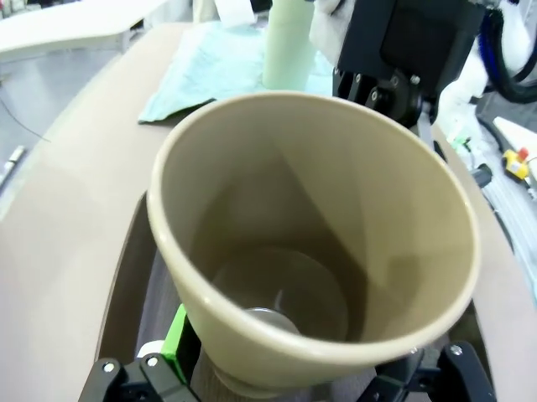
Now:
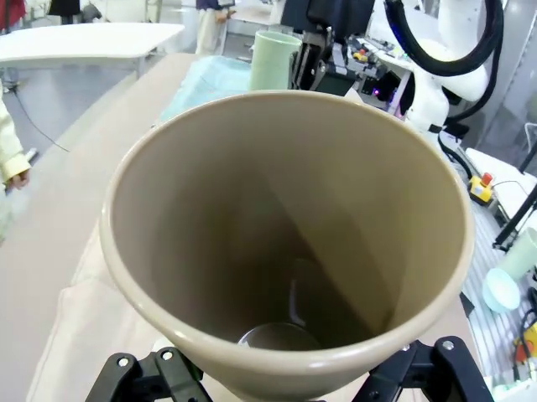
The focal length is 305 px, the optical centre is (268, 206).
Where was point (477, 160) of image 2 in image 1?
[507, 131]
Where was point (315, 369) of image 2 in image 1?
on the gripper
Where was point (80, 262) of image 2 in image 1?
[57, 367]
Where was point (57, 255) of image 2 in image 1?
[24, 353]
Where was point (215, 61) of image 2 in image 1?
[214, 28]
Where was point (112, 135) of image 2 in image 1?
[83, 139]
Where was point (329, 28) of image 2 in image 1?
out of view
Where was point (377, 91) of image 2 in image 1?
hidden
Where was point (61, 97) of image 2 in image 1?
[47, 87]
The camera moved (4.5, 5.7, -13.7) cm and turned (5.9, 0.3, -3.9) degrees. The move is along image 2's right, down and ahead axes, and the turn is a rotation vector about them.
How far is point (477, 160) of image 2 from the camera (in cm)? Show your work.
Match in image 1: (507, 131)
Lens distortion: too large to triangulate
Estimated depth ≈ 98.4 cm
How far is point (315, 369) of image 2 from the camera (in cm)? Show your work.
Match in image 1: it moves with the camera, so can't triangulate
Estimated depth ≈ 4.9 cm
